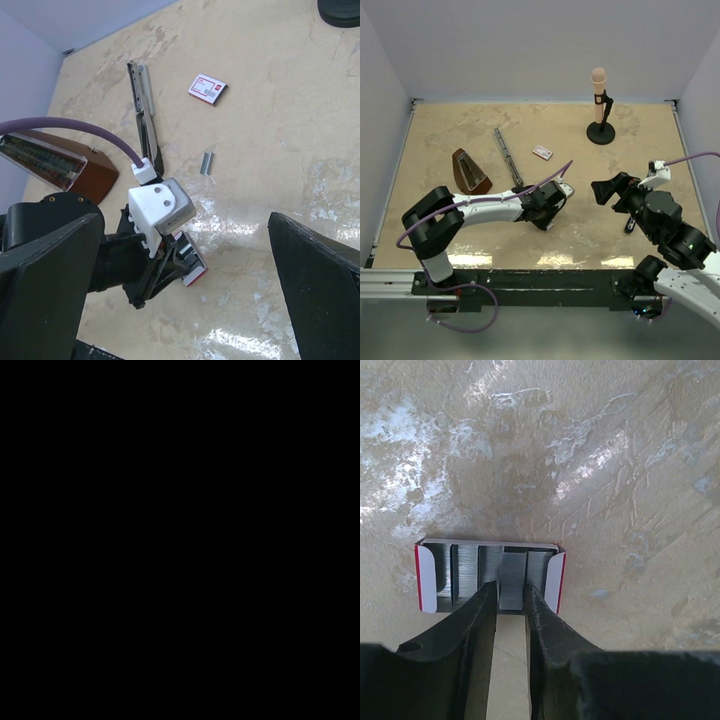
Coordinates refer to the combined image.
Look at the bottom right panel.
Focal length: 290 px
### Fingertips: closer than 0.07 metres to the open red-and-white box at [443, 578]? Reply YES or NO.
YES

